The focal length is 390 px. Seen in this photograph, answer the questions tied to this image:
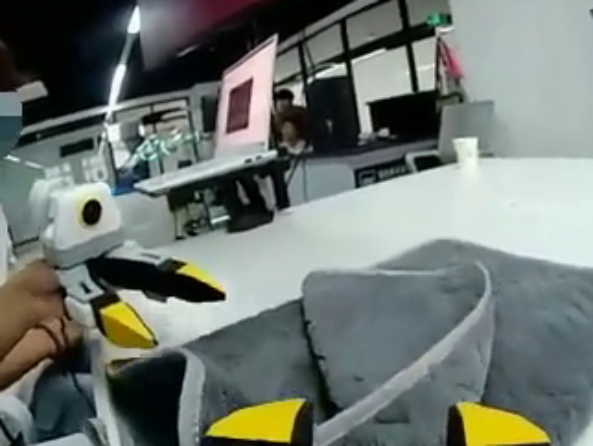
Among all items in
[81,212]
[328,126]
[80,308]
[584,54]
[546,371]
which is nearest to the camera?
[546,371]

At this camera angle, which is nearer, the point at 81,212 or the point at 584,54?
the point at 81,212

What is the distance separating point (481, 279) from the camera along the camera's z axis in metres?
0.256

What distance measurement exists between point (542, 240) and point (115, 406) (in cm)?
45.0

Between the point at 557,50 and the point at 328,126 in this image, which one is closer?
the point at 557,50

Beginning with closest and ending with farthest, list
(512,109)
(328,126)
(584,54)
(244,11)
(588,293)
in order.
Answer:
(588,293), (244,11), (584,54), (512,109), (328,126)

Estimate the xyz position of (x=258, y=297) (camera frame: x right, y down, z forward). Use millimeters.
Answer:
(-41, 78, 405)

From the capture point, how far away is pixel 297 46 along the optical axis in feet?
17.292

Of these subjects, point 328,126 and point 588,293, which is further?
point 328,126

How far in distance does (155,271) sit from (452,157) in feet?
8.540

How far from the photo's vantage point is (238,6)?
28.04 inches

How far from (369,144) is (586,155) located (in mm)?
1661

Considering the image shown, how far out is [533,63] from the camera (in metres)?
2.247

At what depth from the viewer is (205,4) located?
775 mm

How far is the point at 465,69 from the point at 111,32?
389.2cm

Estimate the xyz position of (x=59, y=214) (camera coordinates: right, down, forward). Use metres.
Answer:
(-0.209, -0.008, 0.294)

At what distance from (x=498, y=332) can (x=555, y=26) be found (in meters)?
2.881

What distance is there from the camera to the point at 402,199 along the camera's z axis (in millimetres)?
760

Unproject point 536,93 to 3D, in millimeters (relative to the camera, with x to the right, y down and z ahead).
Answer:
(1704, -971, 2308)

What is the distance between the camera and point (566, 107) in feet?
7.194

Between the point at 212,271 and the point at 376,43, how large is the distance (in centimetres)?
441.5

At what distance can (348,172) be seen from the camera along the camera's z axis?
8.140 feet

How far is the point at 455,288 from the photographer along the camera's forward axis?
0.260m
